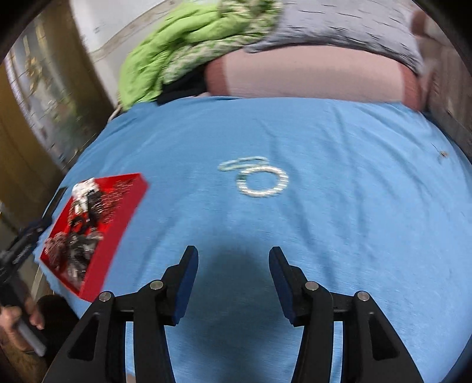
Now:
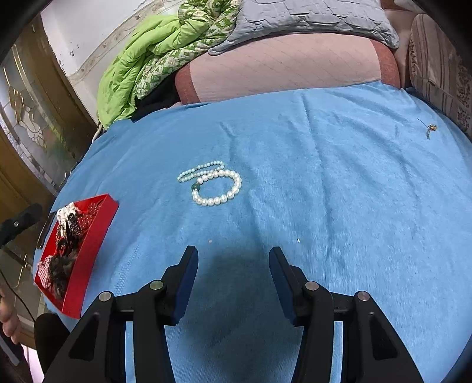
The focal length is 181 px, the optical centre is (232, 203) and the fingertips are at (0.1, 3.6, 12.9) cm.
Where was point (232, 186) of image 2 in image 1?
[277, 182]
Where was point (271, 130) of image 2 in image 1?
[308, 136]
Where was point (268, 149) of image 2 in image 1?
[308, 153]
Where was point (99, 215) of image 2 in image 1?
[129, 195]
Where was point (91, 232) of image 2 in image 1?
[118, 211]
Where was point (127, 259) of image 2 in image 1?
[165, 243]
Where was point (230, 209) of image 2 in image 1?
[278, 202]
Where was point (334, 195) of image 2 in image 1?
[366, 202]
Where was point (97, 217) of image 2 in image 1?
[126, 196]
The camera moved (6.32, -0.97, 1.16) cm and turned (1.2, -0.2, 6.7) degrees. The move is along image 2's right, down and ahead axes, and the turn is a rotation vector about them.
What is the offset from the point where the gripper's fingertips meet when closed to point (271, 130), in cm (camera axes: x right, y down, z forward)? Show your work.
Same point in image 1: (308, 136)
Lens distortion: too large to triangulate
Depth by eye ≈ 30.2 cm
Right of the camera ≈ 6.9 cm
Down from the camera ≈ -13.0 cm
Offset = (right, down, depth) - fingertips = (6.9, -13.0, 30.2) - (0.1, 3.6, 12.9) = (6.8, -16.6, 17.3) cm
Between the fingers? no
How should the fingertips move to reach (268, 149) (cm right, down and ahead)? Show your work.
Same point in image 1: (308, 153)
Lens distortion: too large to triangulate
Depth by eye ≈ 27.1 cm
Right of the camera ≈ 5.7 cm
Down from the camera ≈ -8.4 cm
Offset = (right, down, depth) - fingertips = (5.7, -8.4, 27.1) - (0.1, 3.6, 12.9) = (5.6, -12.0, 14.2) cm
Between the fingers? no
